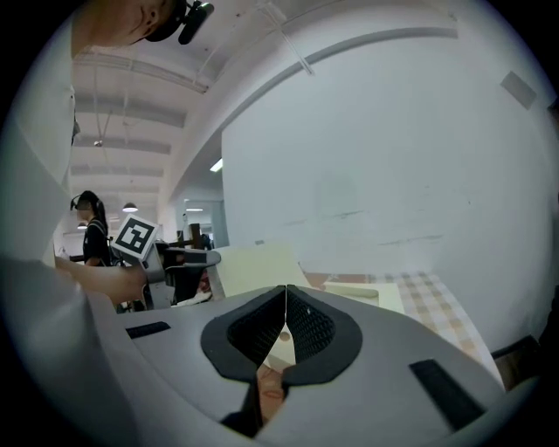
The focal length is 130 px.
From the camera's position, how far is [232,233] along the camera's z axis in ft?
3.704

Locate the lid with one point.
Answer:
[254,267]

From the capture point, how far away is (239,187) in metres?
1.031

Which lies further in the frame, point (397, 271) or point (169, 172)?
point (169, 172)

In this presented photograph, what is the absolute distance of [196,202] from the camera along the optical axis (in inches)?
158.09

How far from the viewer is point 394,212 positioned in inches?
18.10

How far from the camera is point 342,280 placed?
53.4 centimetres

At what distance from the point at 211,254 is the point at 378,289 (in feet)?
1.465

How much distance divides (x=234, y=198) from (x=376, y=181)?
1.018 metres

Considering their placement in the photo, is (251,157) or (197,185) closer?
(251,157)

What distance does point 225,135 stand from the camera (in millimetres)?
1165

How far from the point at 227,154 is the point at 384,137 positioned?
124.1cm

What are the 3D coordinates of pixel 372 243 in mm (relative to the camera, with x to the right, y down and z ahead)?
(385, 94, 517)

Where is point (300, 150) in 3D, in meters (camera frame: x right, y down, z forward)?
(0.091, -0.404, 0.695)

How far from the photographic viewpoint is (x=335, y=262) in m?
0.618

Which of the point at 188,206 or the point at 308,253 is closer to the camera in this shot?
the point at 308,253

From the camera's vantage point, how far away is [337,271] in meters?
0.614

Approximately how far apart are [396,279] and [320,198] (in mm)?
502
